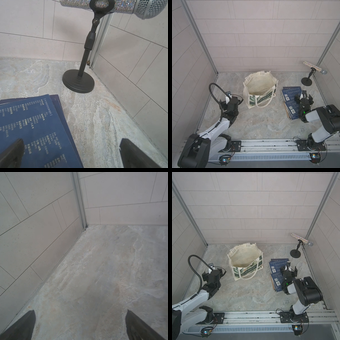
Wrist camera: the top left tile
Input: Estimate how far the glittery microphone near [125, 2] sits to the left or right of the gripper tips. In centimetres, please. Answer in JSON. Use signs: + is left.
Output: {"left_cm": -9.8}
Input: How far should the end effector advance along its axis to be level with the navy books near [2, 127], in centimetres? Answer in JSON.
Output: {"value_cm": 4.7}
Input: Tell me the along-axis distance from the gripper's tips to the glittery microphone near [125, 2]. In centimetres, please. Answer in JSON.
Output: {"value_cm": 17.3}
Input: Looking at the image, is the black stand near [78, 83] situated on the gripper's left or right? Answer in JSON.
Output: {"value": "right"}
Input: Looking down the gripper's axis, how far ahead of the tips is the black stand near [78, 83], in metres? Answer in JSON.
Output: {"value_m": 0.236}
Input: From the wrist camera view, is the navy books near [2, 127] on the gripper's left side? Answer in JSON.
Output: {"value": true}
